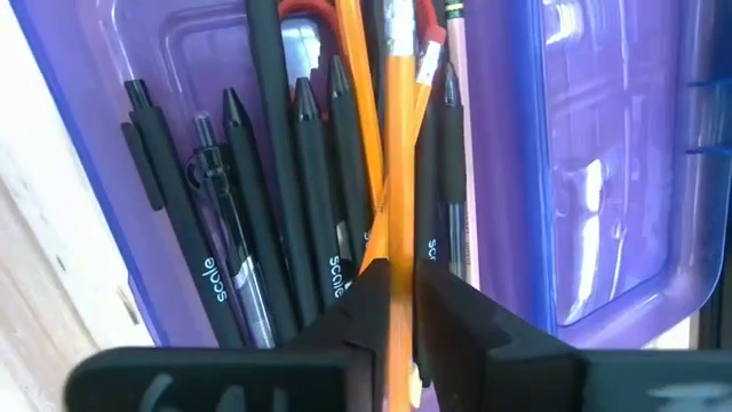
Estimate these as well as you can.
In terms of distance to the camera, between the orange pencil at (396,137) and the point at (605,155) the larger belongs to the point at (605,155).
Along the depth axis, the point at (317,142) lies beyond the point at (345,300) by 5.1 centimeters.
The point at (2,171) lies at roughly 12.1 centimeters from the camera.
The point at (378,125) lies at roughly 12.4 centimeters from the camera.
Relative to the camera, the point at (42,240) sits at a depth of 12.9 centimeters.
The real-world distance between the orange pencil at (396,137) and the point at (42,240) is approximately 12.8 centimeters.
